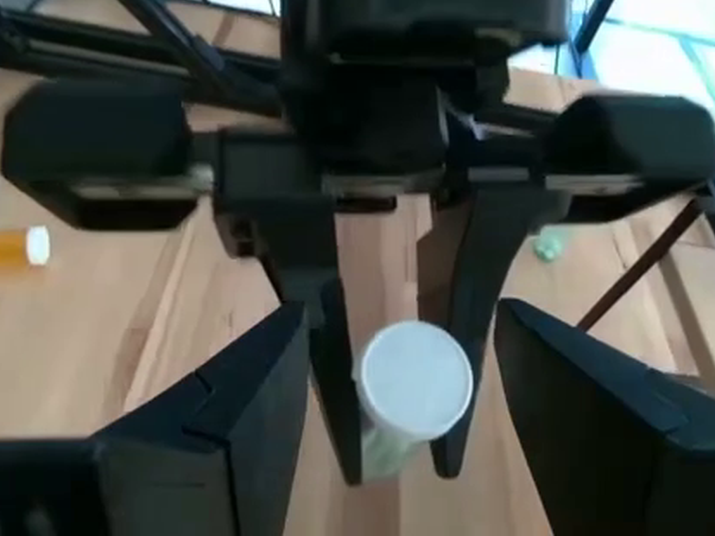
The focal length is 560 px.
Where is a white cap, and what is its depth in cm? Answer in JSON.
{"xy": [413, 377], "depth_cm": 11.4}
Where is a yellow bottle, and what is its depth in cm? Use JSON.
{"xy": [14, 248], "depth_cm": 38.4}
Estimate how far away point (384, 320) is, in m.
0.42
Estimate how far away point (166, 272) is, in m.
0.41
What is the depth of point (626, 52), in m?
2.54
